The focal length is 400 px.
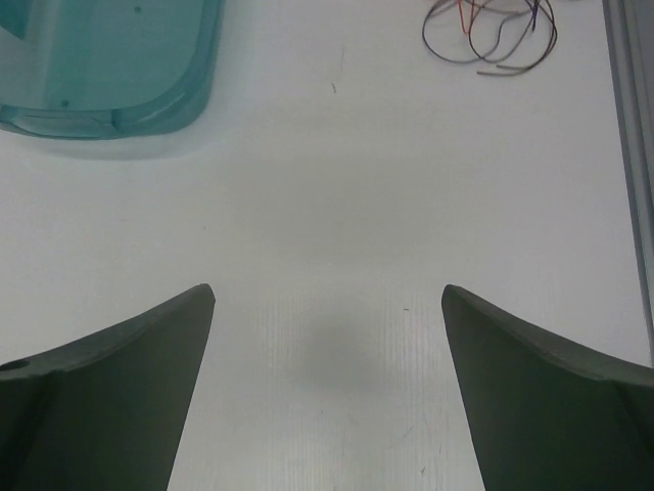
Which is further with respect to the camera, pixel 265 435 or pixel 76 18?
pixel 76 18

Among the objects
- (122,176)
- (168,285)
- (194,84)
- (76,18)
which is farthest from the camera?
(76,18)

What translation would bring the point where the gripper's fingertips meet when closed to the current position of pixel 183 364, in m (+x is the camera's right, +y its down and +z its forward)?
(-0.044, 0.019, -0.028)

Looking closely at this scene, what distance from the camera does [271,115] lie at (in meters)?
0.438

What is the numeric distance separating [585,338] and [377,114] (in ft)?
1.011

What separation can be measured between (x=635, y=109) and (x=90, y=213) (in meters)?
0.606

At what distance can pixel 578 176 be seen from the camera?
0.419 meters

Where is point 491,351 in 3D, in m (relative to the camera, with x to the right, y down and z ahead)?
(0.043, 0.028, 0.106)

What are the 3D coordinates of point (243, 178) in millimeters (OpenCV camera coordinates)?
(-94, -73, 422)

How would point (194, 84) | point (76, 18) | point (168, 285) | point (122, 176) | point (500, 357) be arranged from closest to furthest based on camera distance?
point (500, 357)
point (194, 84)
point (168, 285)
point (122, 176)
point (76, 18)

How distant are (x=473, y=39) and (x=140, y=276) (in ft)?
1.479

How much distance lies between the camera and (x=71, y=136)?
359 mm

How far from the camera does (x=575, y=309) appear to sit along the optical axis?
0.386 metres

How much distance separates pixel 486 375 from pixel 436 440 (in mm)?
290

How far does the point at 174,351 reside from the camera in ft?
0.375

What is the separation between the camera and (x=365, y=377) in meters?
0.372

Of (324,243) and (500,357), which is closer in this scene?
(500,357)

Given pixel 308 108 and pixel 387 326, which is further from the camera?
pixel 308 108

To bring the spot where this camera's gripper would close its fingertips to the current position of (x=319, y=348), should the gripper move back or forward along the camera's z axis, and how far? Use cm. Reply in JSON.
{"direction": "forward", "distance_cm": 23.0}

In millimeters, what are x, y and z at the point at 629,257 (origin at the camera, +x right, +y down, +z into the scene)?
(301, 11, 401)

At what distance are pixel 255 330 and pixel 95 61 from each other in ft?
1.174

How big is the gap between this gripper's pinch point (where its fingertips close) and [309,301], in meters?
0.245

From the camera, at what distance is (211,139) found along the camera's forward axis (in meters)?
0.433

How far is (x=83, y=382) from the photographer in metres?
0.073

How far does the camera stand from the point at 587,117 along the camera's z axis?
435 millimetres

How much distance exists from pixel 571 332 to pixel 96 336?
0.410 metres

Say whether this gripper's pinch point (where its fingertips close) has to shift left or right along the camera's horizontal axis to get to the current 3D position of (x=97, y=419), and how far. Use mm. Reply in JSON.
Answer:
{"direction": "left", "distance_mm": 45}
